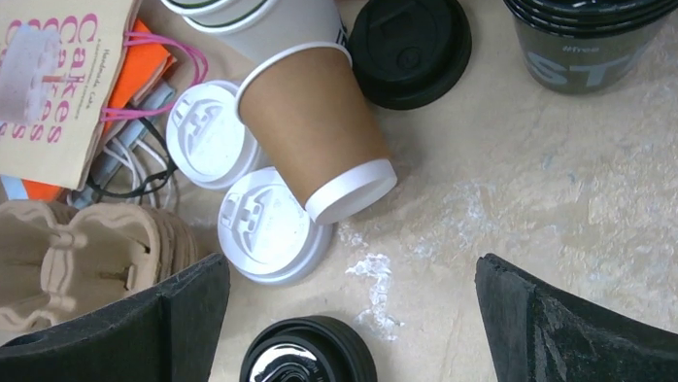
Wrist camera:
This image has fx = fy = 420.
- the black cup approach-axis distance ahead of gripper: 11 centimetres
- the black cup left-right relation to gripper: Right
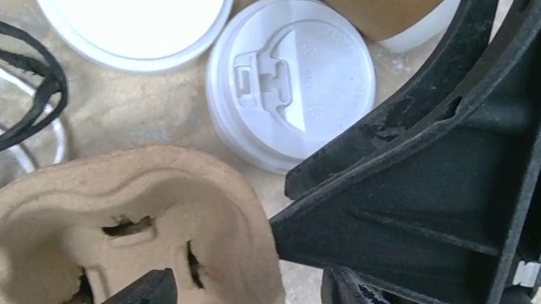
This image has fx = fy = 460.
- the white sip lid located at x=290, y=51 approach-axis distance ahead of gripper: 12 centimetres
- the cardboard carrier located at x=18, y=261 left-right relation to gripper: Left
